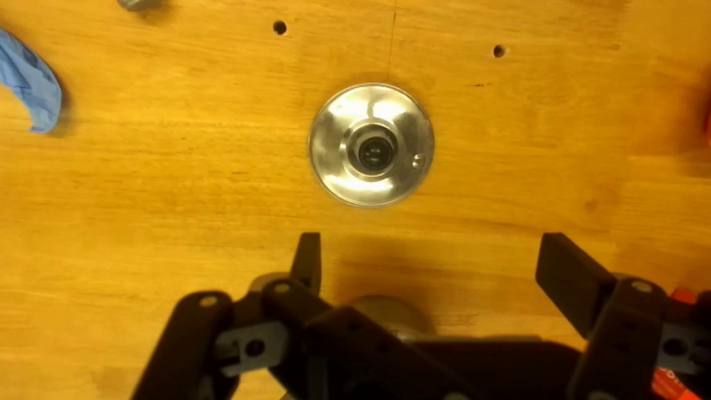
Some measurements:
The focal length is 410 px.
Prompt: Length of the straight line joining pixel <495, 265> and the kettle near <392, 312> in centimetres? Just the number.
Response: 10.0

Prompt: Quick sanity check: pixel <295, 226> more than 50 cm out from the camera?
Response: no

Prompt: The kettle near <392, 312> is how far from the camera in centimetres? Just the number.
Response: 33.2

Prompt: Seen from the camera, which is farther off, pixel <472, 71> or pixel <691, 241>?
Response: pixel <691, 241>

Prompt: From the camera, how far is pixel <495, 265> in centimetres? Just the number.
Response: 35.3

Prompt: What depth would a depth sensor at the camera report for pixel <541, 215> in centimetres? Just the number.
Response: 33.9

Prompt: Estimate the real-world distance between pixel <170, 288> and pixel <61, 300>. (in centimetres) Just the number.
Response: 9.3

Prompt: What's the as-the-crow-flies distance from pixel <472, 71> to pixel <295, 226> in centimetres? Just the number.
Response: 18.2

